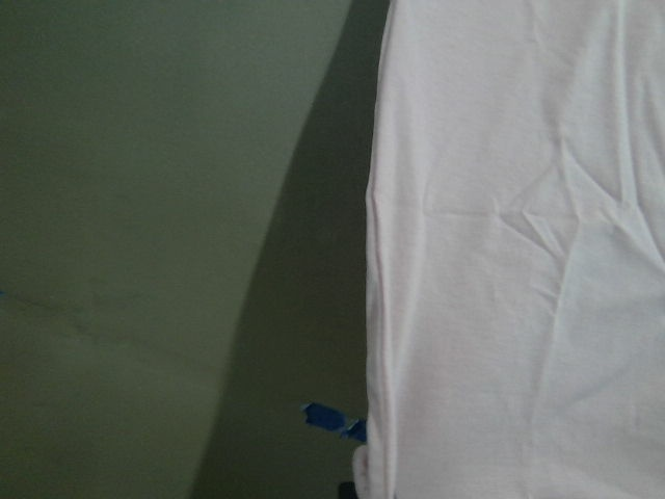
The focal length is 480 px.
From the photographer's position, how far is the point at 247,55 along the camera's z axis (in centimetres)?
21.4

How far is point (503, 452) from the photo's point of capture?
21.9 cm

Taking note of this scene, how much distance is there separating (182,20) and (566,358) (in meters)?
0.230

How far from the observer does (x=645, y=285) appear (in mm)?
222

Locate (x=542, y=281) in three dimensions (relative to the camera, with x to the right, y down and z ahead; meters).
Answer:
(0.096, 0.013, 0.221)

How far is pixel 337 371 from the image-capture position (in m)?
0.221

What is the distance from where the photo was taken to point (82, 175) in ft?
0.702

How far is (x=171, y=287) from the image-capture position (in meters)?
0.217

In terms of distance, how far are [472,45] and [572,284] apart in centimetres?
11.8

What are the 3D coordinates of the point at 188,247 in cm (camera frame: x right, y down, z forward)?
(-6.5, -0.2, 21.7)

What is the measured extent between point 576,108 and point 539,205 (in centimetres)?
4.8

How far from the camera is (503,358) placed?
219mm

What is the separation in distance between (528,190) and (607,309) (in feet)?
0.218

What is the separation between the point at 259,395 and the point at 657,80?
0.234 m

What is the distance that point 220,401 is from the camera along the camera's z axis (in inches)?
8.63

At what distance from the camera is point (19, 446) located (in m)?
0.217

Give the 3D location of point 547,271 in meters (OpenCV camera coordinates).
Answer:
(0.098, 0.009, 0.221)

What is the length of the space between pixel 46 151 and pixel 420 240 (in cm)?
17.0
